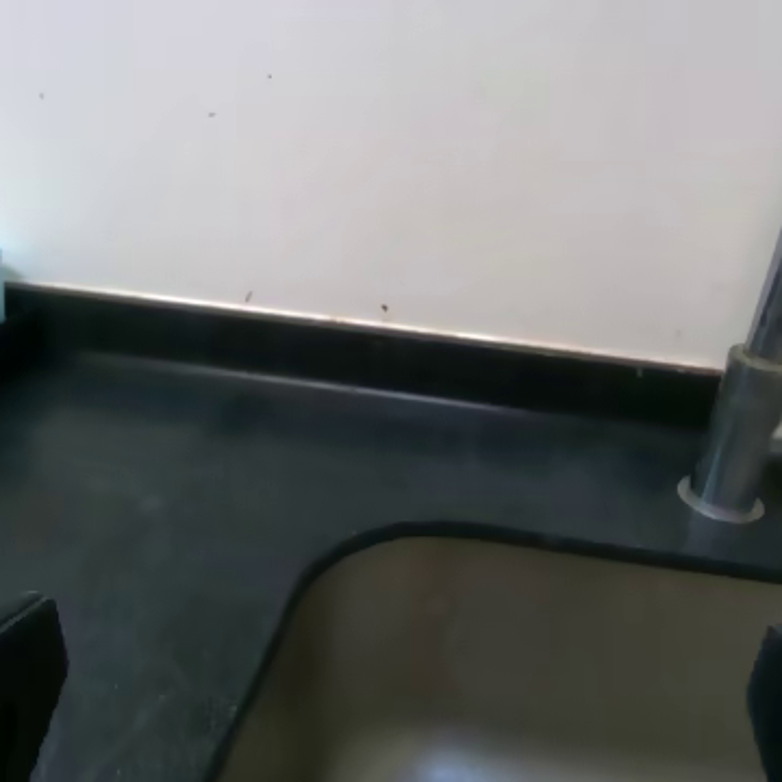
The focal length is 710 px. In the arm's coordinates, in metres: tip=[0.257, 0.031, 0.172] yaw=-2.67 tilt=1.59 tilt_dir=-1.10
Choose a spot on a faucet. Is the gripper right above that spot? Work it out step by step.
Faucet: at (765, 424)
Spot straight below the gripper: below the image
Gap right in the image ≈ 0.181 m
Gap up in the image ≈ 0.249 m
Image right, in the arm's axes = (cos(yaw), sin(yaw)) = (cos(-2.67), sin(-2.67)) = (-0.891, -0.454)
Image up, in the arm's axes = (-sin(yaw), cos(yaw)) = (0.454, -0.891)
Move = gap right · image right + gap up · image up = 0.181 · (-0.891, -0.454) + 0.249 · (0.454, -0.891) = (-0.048, -0.304) m
New position = tip + move = (0.257, 0.031) + (-0.048, -0.304) = (0.209, -0.273) m
Distance to move = √((-0.048)² + (-0.304)²) = 0.308 m
Lined up (within 0.02 m)? 0.308 ≥ 0.02, so no
